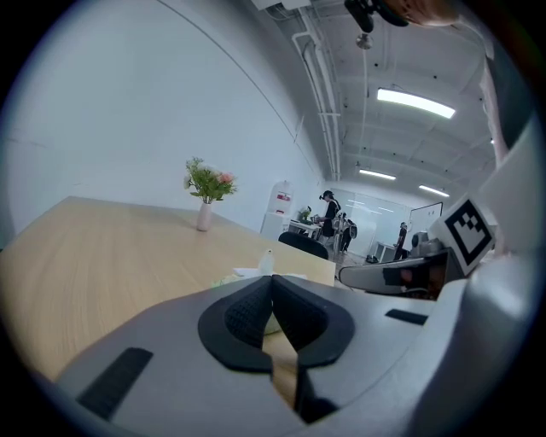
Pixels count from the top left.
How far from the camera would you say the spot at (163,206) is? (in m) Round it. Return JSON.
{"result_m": 0.69}
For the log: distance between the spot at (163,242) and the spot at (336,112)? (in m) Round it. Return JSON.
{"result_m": 2.61}
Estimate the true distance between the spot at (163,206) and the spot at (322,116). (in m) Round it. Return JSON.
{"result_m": 2.56}
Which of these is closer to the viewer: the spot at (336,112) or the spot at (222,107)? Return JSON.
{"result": "spot at (222,107)"}
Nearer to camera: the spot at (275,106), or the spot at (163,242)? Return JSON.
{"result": "spot at (163,242)"}
